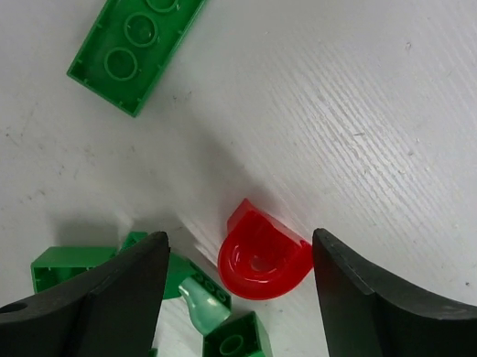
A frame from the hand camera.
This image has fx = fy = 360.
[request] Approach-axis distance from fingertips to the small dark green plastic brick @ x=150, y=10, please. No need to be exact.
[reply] Approximately 7 cm
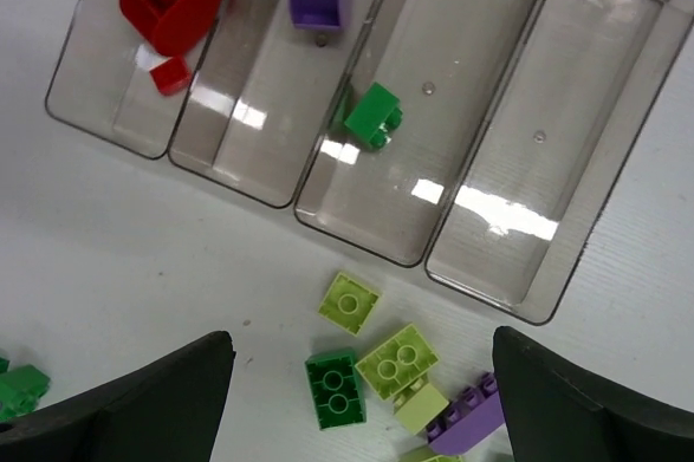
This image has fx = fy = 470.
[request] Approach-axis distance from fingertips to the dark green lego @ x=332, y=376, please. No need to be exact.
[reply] Approximately 7 cm
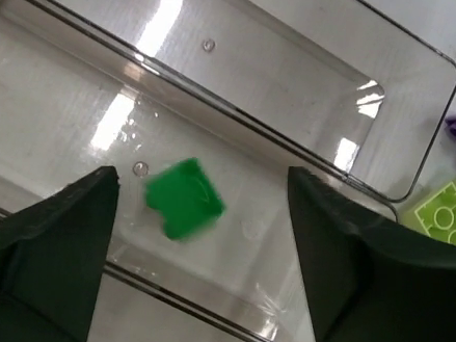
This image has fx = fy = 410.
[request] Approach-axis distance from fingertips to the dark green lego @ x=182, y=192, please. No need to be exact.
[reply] Approximately 2 cm
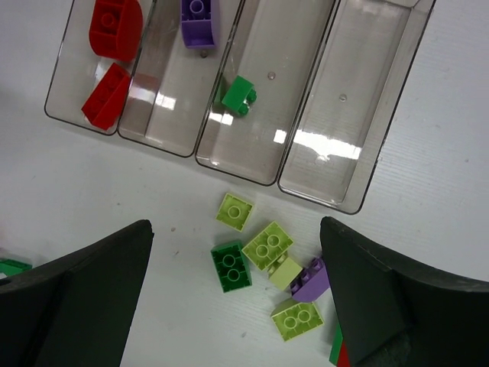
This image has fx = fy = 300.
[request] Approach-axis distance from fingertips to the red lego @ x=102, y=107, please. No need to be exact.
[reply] Approximately 18 cm
